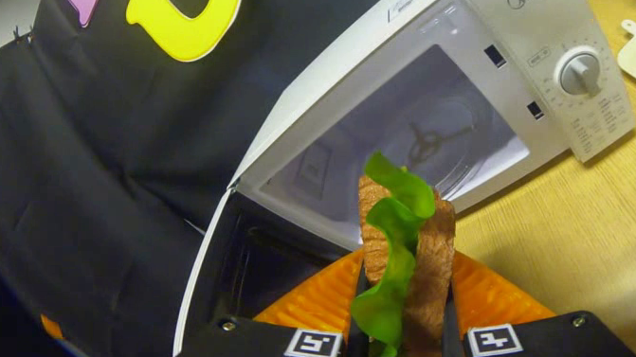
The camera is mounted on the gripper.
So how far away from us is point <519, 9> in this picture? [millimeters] 140 millimeters
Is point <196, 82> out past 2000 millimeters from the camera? no
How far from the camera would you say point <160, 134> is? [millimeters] 786 millimeters
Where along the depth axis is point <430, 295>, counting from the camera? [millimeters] 103 millimeters
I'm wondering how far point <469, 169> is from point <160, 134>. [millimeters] 790 millimeters
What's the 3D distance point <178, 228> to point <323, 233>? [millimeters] 748 millimeters
